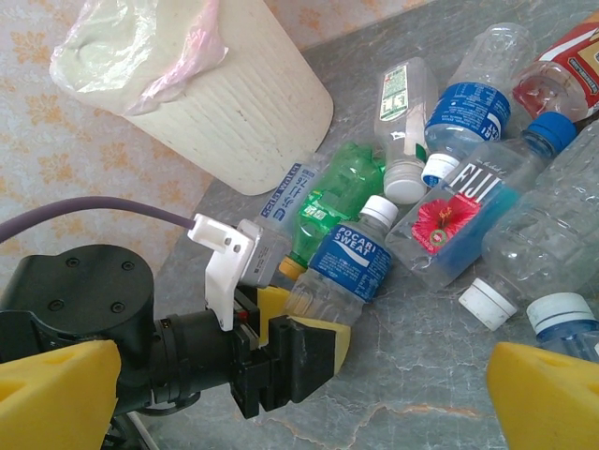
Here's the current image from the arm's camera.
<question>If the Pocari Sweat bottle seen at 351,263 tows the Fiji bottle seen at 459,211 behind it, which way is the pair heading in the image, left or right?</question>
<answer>left</answer>
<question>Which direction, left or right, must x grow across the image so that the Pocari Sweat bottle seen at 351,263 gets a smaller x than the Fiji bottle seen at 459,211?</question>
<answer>right</answer>
